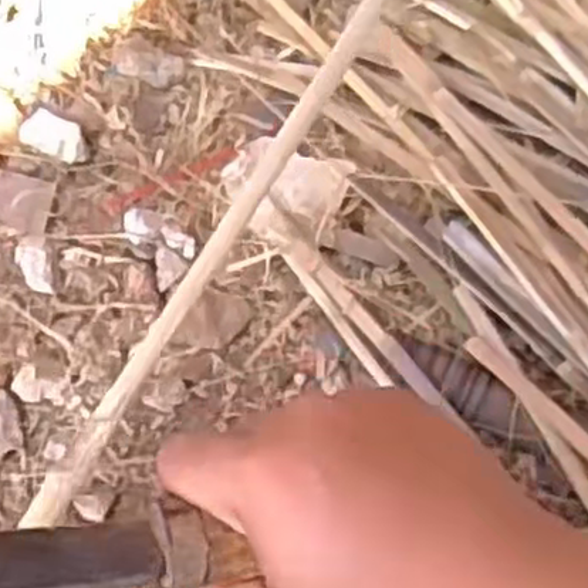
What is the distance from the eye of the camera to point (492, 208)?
31.97 inches

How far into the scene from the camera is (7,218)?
839 mm

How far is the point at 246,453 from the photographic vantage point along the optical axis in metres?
0.323

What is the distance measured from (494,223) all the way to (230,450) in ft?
1.729

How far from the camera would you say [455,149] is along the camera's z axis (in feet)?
2.860

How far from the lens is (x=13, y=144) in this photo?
34.17 inches

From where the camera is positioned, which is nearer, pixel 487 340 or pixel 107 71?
pixel 487 340

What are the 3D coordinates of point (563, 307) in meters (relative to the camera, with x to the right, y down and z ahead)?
(0.213, 0.010, 0.789)

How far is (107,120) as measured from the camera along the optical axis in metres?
0.896

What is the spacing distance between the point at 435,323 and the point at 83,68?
1.320 ft

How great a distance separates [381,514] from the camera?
11.96 inches

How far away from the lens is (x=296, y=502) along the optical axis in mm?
311

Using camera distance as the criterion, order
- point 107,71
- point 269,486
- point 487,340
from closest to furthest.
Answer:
point 269,486 < point 487,340 < point 107,71

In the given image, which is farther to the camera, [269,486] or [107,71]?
[107,71]

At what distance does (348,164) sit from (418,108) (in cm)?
7.8

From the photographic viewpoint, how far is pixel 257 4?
95.7cm

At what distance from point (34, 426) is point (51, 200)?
0.194 m

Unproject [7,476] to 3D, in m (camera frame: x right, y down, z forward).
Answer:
(-0.233, 0.148, 0.801)

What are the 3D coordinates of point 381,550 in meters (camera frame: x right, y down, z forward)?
(0.026, 0.077, 0.302)

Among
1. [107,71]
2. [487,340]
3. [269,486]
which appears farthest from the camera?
[107,71]

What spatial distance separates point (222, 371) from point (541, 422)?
0.264 metres

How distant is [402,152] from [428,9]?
0.148 m
